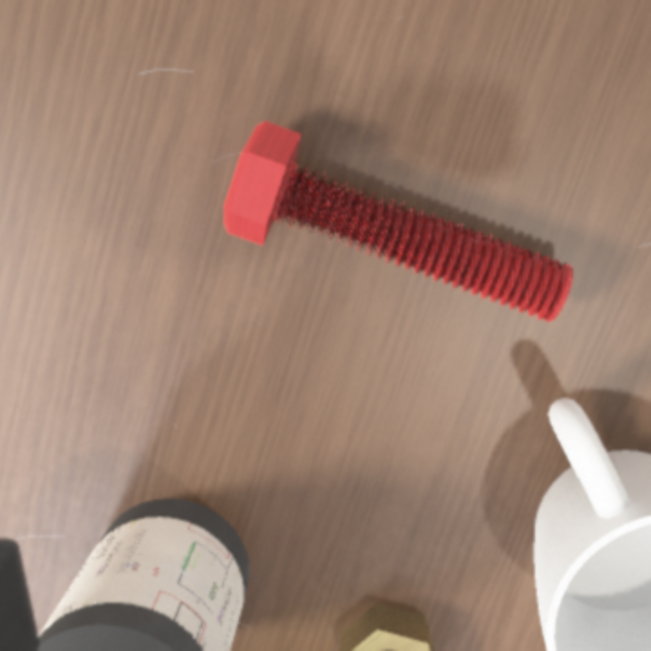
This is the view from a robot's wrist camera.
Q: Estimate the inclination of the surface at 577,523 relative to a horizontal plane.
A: 86 degrees.
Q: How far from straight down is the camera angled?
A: 15 degrees.
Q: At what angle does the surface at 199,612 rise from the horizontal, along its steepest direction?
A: 90 degrees.
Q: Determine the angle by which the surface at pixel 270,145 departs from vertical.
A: 30 degrees.
